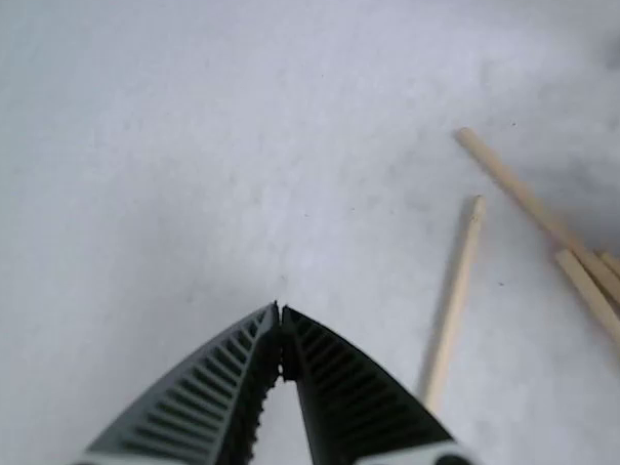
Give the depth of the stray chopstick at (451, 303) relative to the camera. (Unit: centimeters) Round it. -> 16 cm
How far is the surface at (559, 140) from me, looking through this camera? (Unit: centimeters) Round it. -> 17 cm
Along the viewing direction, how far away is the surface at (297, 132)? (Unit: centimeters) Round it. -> 19 cm
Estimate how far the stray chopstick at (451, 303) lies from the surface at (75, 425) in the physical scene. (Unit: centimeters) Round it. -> 14 cm
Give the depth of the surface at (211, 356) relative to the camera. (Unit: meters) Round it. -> 0.10 m
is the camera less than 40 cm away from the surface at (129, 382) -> yes
